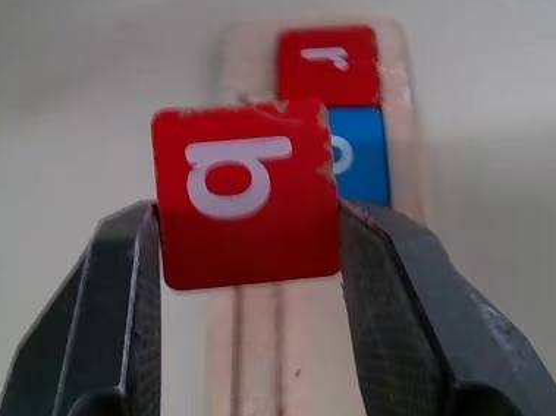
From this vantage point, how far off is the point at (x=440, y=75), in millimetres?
about 181 millimetres
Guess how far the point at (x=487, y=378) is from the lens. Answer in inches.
about 2.5 inches
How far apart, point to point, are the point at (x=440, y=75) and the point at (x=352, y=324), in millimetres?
about 111 millimetres
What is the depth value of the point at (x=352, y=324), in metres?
about 0.094 metres
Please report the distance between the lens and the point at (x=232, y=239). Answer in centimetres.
about 9.9 centimetres
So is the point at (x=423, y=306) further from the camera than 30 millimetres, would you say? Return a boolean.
true
